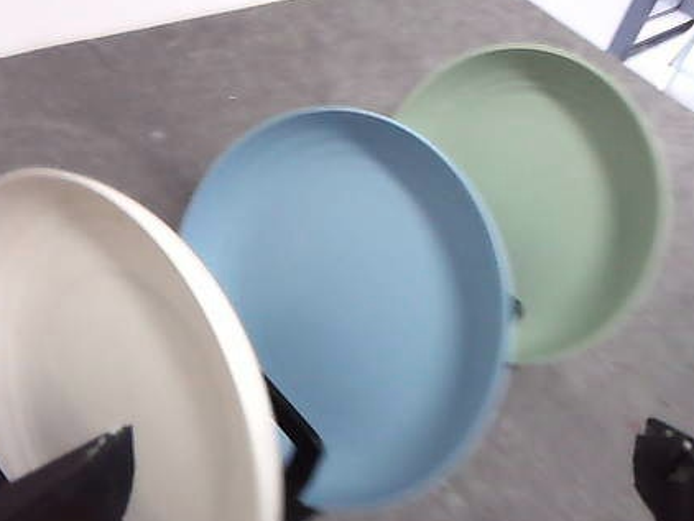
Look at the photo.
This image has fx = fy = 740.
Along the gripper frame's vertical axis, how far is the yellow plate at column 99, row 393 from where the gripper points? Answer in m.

down 0.083 m

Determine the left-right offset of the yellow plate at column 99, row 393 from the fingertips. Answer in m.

left 0.127 m

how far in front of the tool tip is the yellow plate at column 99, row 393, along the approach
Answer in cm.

18.7 cm

